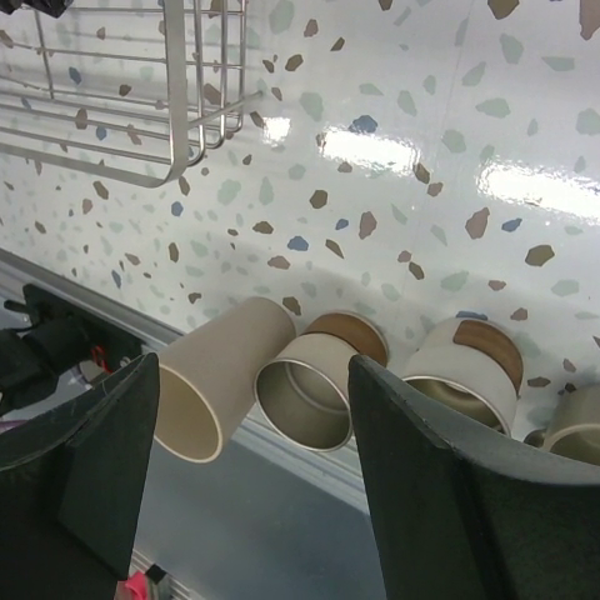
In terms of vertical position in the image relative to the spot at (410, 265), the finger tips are further down.
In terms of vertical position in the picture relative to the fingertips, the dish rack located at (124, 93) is further up.
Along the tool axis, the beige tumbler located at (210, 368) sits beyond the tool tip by 0.099 m.
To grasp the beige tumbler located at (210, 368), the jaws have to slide left.
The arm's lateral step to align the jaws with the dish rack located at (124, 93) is 0.109 m left.
